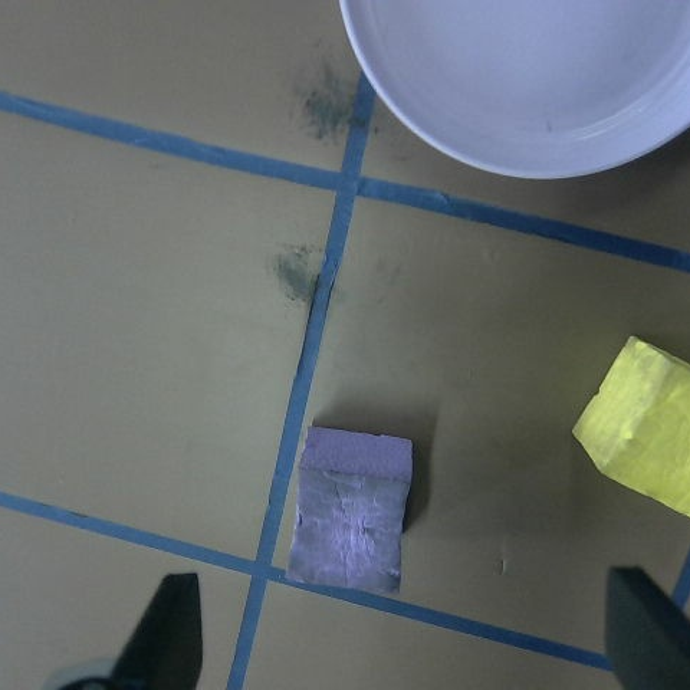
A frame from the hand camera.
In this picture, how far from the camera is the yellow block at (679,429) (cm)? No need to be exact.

Looks like 30 cm.

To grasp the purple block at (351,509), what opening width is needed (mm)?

My estimate is 53 mm.

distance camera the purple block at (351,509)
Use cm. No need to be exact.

Roughly 33 cm from the viewpoint.

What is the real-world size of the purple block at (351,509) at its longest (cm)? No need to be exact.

Best guess, 8 cm.

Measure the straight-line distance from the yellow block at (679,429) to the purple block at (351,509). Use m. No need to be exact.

About 0.16 m apart.

